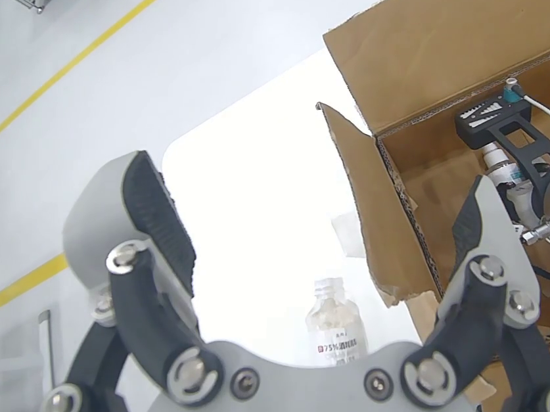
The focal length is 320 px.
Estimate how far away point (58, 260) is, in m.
1.652
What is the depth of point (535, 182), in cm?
26.6
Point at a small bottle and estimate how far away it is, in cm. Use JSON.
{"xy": [336, 326], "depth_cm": 45.4}
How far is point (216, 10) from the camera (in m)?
1.777
